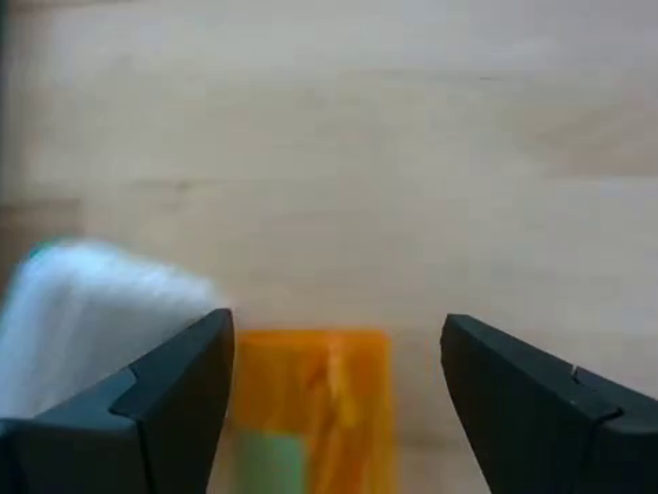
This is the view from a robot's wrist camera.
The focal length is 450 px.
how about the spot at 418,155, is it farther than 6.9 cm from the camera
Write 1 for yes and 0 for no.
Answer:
1
